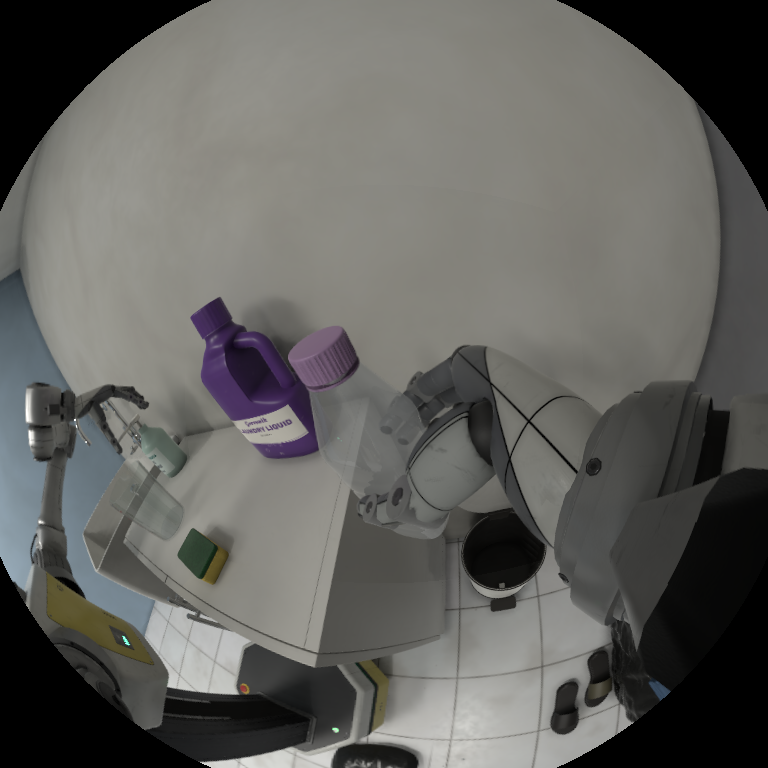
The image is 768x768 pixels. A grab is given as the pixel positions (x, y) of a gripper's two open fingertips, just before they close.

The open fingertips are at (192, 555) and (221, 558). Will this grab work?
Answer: No

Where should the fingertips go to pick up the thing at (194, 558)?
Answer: [[202, 584], [218, 538]]

